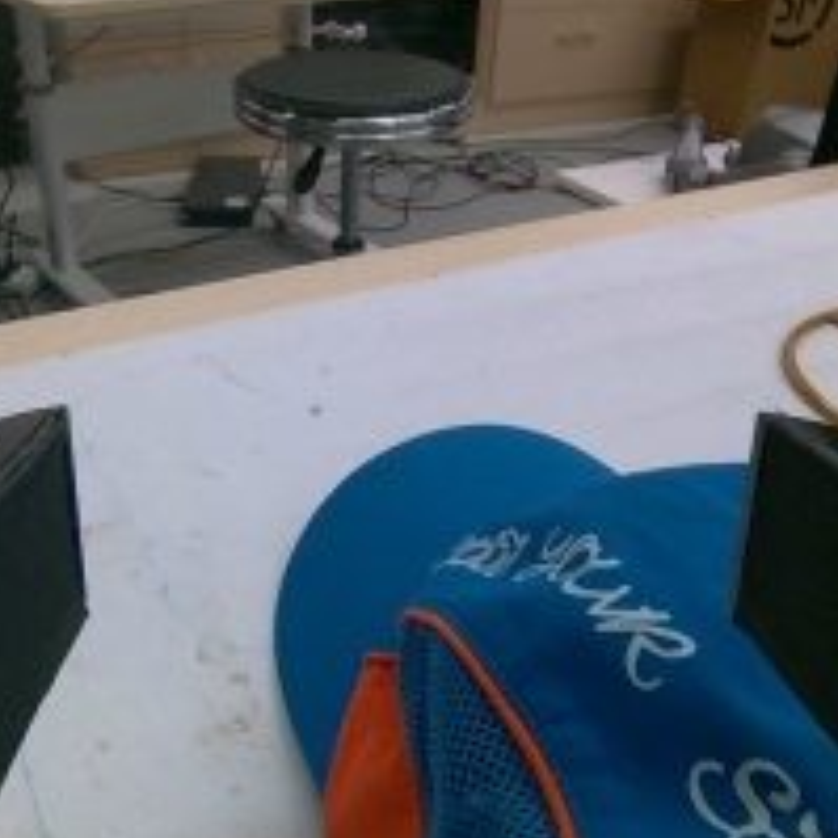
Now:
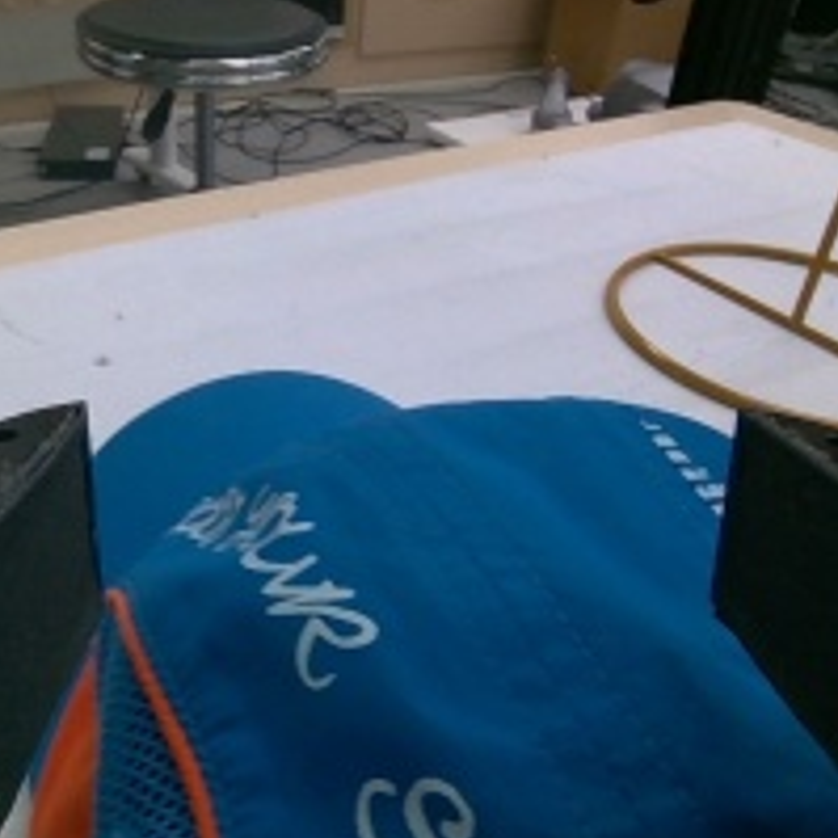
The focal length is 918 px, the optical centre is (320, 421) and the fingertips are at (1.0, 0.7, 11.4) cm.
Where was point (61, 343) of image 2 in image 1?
[277, 393]
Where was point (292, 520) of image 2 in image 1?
[600, 556]
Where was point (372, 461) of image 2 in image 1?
[662, 510]
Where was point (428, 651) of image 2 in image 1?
[739, 662]
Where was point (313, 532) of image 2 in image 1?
[623, 567]
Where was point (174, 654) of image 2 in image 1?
[507, 662]
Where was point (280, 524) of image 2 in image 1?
[588, 560]
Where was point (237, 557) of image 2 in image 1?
[555, 586]
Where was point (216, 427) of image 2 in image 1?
[447, 474]
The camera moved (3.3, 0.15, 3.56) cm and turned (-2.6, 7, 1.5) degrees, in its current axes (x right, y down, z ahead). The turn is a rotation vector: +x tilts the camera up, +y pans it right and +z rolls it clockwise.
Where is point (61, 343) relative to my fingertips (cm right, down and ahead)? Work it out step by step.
Same point in image 1: (277, 393)
Lens distortion: small
Without the rotation = (277, 393) rotated by (2.6, -7, -1.5) degrees = (162, 353)
Shift in x = 162 - 61 = 101 px
Pixels from centre = 162 - 320 = -158 px
Depth = (focal length · move right - pixels from centre · move ahead) / shift = (918 · 3.3 - (-158) · 3.56) / 101 = (3029.4 - (-562.48)) / 101 = 3591.88 / 101 = 35.6 cm
Right of the camera = (x - centre x) · depth / focal length = (61 - 320) · 35.6 / 918 = -10.0 cm
Down from the camera = (y - centre y) · depth / focal length = (343 - 421) · 35.6 / 918 = -3.0 cm
Offset = (right, down, depth) - fingertips = (-10.0, -3.0, 35.6) - (1.0, 0.7, 11.4) = (-11.0, -3.7, 24.2) cm
Would closing now pinch that exact spot? no
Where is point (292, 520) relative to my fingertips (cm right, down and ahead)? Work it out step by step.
Same point in image 1: (600, 556)
Lens distortion: small
Without the rotation = (600, 556) rotated by (2.6, -7, -1.5) degrees = (483, 505)
Shift in x = 483 - 292 = 191 px
Pixels from centre = 483 - 320 = 163 px
Depth = (focal length · move right - pixels from centre · move ahead) / shift = (918 · 3.3 - 163 · 3.56) / 191 = (3029.4 - 580.28) / 191 = 2449.12 / 191 = 12.8 cm
Right of the camera = (x - centre x) · depth / focal length = (292 - 320) · 12.8 / 918 = -0.4 cm
Down from the camera = (y - centre y) · depth / focal length = (520 - 421) · 12.8 / 918 = 1.4 cm
Offset = (right, down, depth) - fingertips = (-0.4, 1.4, 12.8) - (1.0, 0.7, 11.4) = (-1.4, 0.7, 1.4) cm
Would closing now pinch that exact spot? maybe
